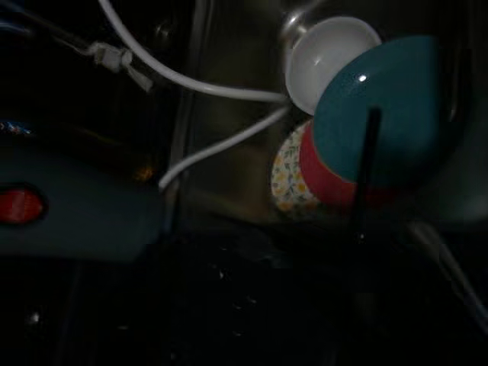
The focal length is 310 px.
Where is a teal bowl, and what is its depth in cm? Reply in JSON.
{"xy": [393, 78], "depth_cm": 39.8}
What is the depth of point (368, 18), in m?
0.512
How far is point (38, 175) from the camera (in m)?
0.305
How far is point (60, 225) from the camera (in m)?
0.316
